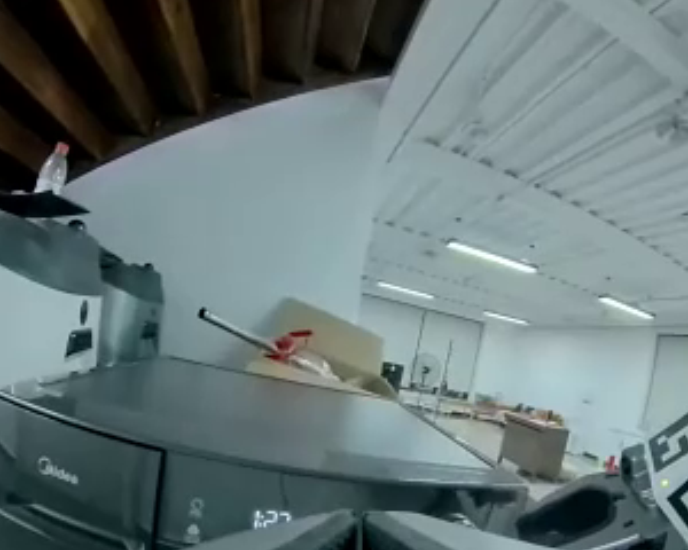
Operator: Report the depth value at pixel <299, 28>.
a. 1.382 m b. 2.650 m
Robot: a. 1.382 m
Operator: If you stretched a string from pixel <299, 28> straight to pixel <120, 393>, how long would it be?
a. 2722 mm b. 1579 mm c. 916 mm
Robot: b. 1579 mm
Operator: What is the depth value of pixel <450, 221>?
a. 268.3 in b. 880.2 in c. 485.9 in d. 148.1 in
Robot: d. 148.1 in
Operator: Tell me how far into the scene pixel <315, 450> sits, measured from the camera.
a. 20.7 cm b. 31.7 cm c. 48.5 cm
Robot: b. 31.7 cm
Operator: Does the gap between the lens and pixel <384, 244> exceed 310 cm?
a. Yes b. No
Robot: a. Yes
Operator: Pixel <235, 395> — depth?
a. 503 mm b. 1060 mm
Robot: a. 503 mm
